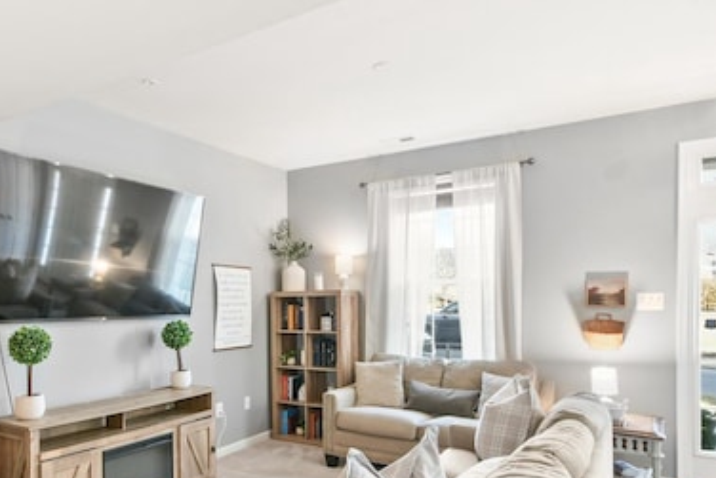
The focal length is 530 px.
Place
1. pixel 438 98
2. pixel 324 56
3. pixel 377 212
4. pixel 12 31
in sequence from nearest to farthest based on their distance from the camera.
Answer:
1. pixel 12 31
2. pixel 324 56
3. pixel 438 98
4. pixel 377 212

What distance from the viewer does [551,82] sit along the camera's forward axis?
3.67 metres

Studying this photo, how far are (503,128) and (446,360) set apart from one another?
1.94 metres

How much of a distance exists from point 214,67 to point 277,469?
3002mm

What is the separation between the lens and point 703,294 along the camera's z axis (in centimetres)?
411

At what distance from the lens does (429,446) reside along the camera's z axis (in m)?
1.60

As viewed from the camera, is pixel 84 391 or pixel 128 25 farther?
pixel 84 391

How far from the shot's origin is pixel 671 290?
13.5 feet

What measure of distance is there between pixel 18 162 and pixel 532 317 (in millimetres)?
3842

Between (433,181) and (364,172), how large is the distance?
0.71 m

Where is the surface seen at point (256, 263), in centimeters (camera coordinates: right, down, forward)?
(-101, 25, 506)

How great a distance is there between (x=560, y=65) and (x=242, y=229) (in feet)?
9.36

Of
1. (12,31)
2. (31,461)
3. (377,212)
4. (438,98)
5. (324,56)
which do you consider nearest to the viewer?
(12,31)

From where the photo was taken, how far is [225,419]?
447cm

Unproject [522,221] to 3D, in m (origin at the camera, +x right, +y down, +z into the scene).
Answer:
(1.30, -0.11, 4.60)

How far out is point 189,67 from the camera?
3.07 metres

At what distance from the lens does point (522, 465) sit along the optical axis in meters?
1.61

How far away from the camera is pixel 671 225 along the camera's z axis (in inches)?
164

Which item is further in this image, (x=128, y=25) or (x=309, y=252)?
(x=309, y=252)

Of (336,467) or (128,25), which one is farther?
(336,467)

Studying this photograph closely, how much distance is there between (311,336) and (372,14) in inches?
122

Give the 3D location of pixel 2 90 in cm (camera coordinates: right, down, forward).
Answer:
(-176, -73, 252)

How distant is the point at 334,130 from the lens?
4.40 metres
